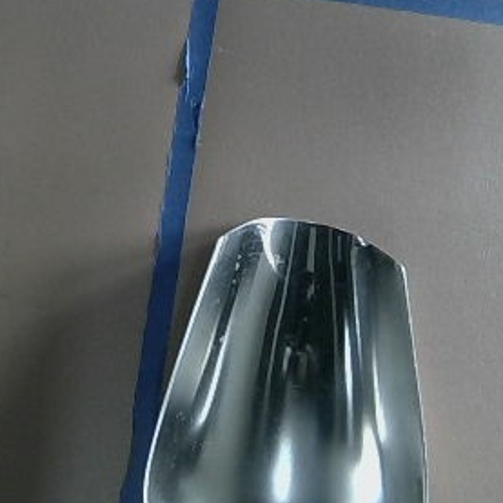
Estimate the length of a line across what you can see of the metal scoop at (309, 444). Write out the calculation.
True size ≈ 9.7 cm
Edges: (153, 444), (424, 444)
Apparent size = 424 - 153 = 271 px
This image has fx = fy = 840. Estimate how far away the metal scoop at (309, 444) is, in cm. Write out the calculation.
Distance = focal length · true size / apparent size = 840 · 9.7 / 271 = 30.1 cm
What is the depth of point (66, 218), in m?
0.33
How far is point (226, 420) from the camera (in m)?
0.31
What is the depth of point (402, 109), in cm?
33.1
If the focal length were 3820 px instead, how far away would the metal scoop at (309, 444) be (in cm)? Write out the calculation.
Distance = focal length · true size / apparent size = 3820 · 9.7 / 271 = 136.7 cm
